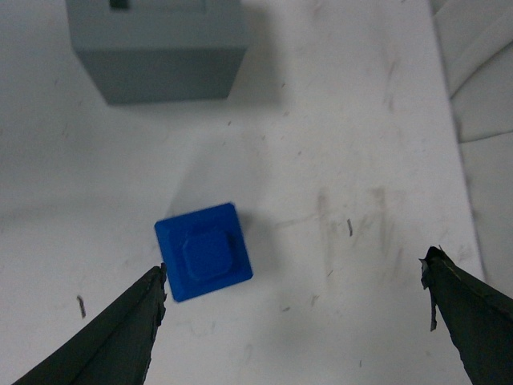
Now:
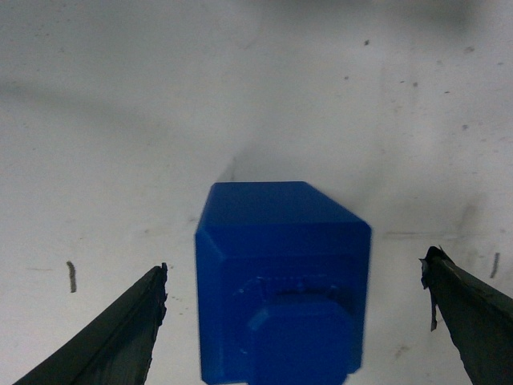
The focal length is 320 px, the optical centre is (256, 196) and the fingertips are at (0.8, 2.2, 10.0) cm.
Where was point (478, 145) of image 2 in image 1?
[311, 161]
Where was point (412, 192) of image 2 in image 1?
[283, 196]
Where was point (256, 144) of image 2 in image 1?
[181, 193]
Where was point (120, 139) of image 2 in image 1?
[97, 213]
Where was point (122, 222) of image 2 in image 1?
[109, 261]
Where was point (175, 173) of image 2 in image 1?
[136, 222]
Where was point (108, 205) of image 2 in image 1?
[98, 252]
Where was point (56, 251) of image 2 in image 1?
[68, 291]
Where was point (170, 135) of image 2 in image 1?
[129, 200]
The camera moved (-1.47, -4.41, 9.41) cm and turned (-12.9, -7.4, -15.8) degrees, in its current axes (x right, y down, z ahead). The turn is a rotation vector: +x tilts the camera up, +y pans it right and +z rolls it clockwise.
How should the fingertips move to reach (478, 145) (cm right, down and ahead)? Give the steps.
In image 1: (311, 161)
Lens distortion: small
Without the rotation = (311, 161) rotated by (12.9, 7.4, 15.8) degrees = (377, 107)
Disparity in x = 377 - 478 = -101 px
Pixels from centre = 377 - 256 = 121 px
Depth = (focal length * move right - pixels from centre * move ahead) / disparity = (320 * (-1.47) - 121 * 9.41) / (-101) = (-470.4 - 1138.61) / (-101) = -1609.01 / (-101) = 15.9 cm
Right of the camera ~ 11.2 cm
Down from the camera ~ -2.6 cm
Offset = (right, down, depth) - fingertips = (11.2, -2.6, 15.9) - (0.8, 2.2, 10.0) = (10.4, -4.8, 5.9) cm
Is that point where the fingertips would close? no
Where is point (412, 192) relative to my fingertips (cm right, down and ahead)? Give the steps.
In image 1: (283, 196)
Lens distortion: small
Without the rotation = (283, 196) rotated by (12.9, 7.4, 15.8) degrees = (335, 136)
Disparity in x = 335 - 412 = -77 px
Pixels from centre = 335 - 256 = 79 px
Depth = (focal length * move right - pixels from centre * move ahead) / disparity = (320 * (-1.47) - 79 * 9.41) / (-77) = (-470.4 - 743.39) / (-77) = -1213.79 / (-77) = 15.8 cm
Right of the camera = (x - centre x) * depth / focal length = (412 - 256) * 15.8 / 320 = 7.7 cm
Down from the camera = (y - centre y) * depth / focal length = (192 - 196) * 15.8 / 320 = -0.2 cm
Offset = (right, down, depth) - fingertips = (7.7, -0.2, 15.8) - (0.8, 2.2, 10.0) = (6.9, -2.4, 5.8) cm
Is that point where the fingertips would close? no
